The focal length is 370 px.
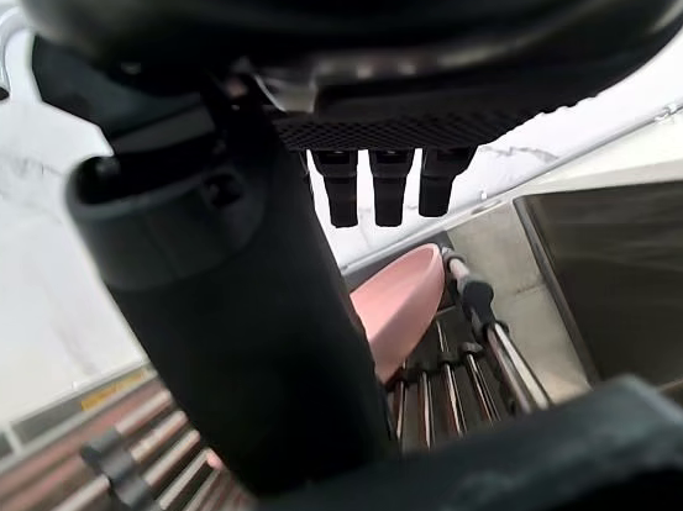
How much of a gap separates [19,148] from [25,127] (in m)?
0.033

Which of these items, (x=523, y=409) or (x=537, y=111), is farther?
(x=523, y=409)

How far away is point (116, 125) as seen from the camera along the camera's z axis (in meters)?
0.051

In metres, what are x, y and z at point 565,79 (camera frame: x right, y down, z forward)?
(0.033, -0.026, 0.053)

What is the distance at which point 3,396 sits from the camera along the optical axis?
0.631 m

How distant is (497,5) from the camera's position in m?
0.043

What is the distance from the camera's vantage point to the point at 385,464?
5.1 cm

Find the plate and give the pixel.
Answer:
(404, 298)

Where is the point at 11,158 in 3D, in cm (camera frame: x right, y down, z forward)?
(-47.5, -14.0, 56.1)

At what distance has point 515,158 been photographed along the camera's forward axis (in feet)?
1.453

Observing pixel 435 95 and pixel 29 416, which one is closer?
pixel 435 95

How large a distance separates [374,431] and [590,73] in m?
0.072

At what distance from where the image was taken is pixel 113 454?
22.3cm

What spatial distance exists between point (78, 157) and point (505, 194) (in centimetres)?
58.3

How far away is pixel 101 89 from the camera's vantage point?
5.0 cm

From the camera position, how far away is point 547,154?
43.6cm

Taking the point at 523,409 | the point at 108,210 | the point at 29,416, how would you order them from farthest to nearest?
the point at 29,416, the point at 523,409, the point at 108,210

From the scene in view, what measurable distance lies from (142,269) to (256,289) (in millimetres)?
15
